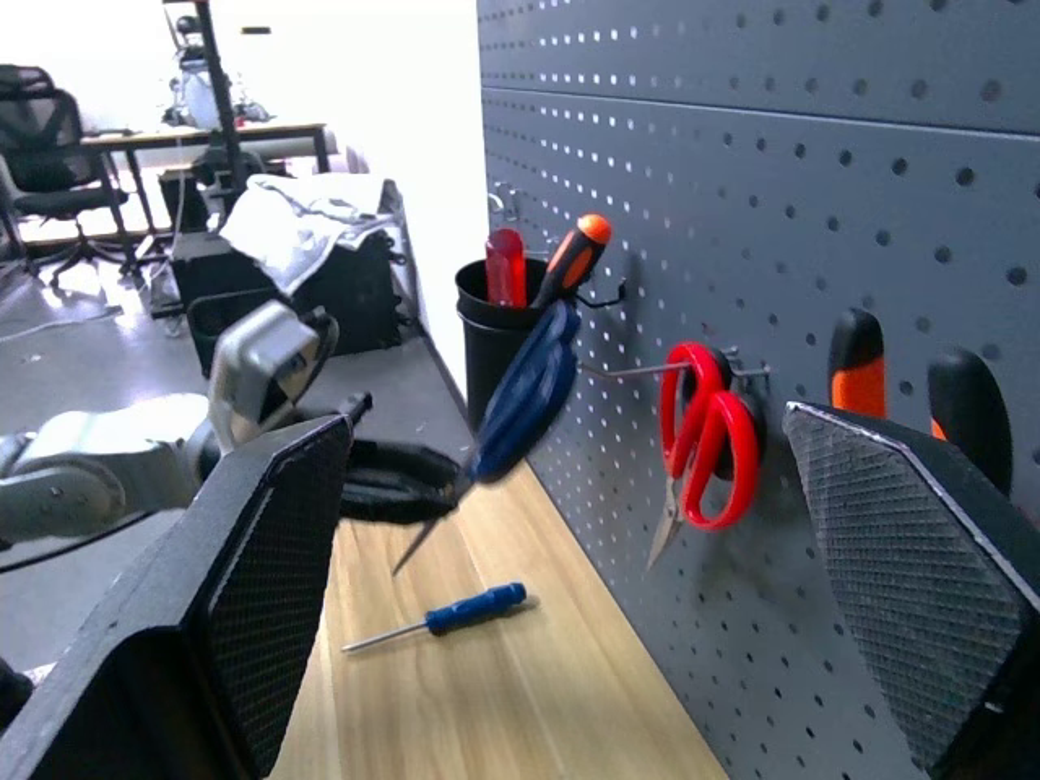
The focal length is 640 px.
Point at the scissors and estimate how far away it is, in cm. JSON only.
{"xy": [525, 405], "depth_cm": 35.9}
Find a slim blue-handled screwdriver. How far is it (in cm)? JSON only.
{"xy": [493, 602], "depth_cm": 52.6}
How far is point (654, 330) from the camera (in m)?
0.381
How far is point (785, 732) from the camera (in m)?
0.329
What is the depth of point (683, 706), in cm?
44.3
